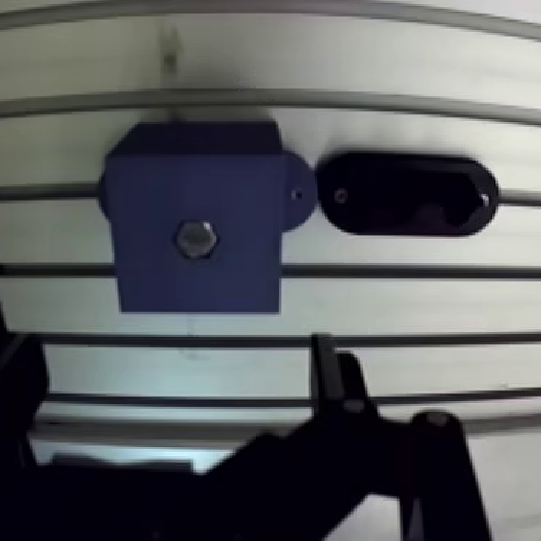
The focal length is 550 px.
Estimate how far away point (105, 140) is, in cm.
28.3
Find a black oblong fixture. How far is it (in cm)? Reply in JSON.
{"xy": [392, 194], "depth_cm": 28.0}
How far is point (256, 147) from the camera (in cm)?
23.1
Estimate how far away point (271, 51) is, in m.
0.264
